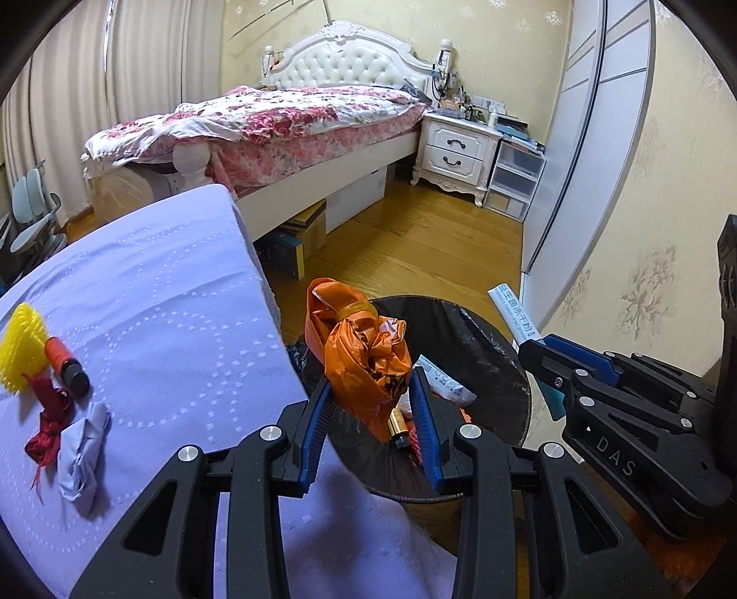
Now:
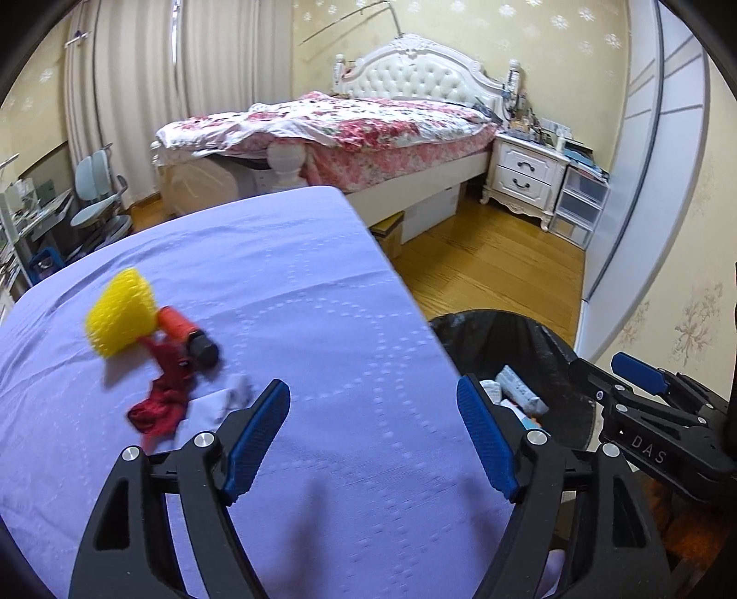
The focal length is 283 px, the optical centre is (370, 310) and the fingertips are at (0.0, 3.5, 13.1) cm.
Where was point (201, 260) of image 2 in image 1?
[93, 281]
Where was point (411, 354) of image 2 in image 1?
[249, 370]
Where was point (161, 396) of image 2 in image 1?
[47, 428]
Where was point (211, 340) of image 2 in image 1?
[83, 367]
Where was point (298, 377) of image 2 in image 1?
[145, 402]
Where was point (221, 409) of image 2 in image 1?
[79, 439]
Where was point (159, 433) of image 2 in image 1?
[47, 464]
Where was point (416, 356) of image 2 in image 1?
[254, 371]
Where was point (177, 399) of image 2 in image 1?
[56, 431]
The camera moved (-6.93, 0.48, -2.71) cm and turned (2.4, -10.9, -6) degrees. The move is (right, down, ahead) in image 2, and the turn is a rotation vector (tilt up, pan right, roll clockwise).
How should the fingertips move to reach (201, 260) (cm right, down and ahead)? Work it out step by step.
Match in image 1: (93, 281)
Lens distortion: too large to triangulate
Depth by eye ≈ 26.4 cm
Right of the camera ≈ -18.2 cm
Down from the camera ≈ -5.4 cm
From the fingertips = (right, down, depth) - fingertips = (-18.2, -5.4, 26.4) - (0.0, 3.5, 13.1) = (-18.2, -8.9, 13.3) cm
Between the fingers? no
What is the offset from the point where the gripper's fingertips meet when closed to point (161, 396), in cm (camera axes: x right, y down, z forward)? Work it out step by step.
Match in image 1: (47, 428)
Lens distortion: too large to triangulate
Depth by eye ≈ 13.7 cm
Right of the camera ≈ -13.2 cm
Down from the camera ≈ 5.4 cm
From the fingertips = (right, down, depth) - fingertips = (-13.2, 5.4, 13.7) - (0.0, 3.5, 13.1) = (-13.2, 1.9, 0.6) cm
Between the fingers? no
